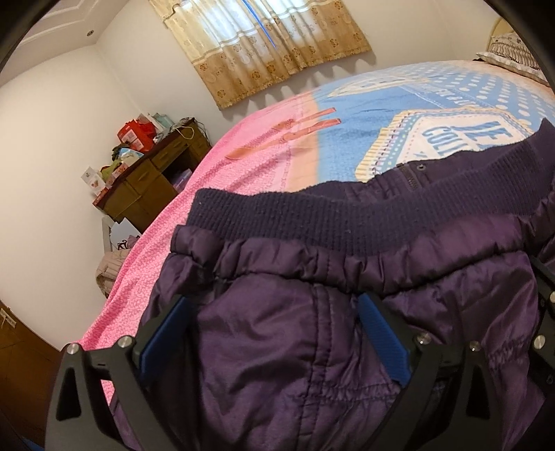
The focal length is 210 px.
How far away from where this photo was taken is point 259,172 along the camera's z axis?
31.2 centimetres

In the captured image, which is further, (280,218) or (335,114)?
(335,114)

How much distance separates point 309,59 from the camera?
1.266 metres

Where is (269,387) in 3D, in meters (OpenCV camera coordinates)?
(-0.001, 0.072, 0.082)

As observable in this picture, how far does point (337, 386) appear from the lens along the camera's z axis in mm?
79

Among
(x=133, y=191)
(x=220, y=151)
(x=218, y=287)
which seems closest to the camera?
(x=218, y=287)

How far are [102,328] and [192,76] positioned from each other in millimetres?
2152

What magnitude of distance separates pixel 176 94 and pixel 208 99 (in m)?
0.381

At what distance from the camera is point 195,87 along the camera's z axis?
5.217ft

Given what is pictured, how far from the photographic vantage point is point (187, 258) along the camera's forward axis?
13.1 centimetres

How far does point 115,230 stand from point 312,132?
1.655m

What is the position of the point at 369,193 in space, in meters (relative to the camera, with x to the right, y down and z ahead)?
(0.078, -0.033, 0.153)

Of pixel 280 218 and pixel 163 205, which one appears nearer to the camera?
pixel 280 218

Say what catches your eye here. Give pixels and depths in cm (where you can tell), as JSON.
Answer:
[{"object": "ribbed knit band", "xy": [347, 215]}, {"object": "cluttered wooden desk", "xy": [149, 183], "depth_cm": 128.0}, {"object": "dark purple padded garment", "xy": [347, 271], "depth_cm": 11.6}]

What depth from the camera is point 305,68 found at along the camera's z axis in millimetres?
1367

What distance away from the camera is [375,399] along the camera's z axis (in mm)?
66

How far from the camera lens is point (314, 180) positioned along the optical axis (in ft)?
0.755

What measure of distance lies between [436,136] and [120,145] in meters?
2.135
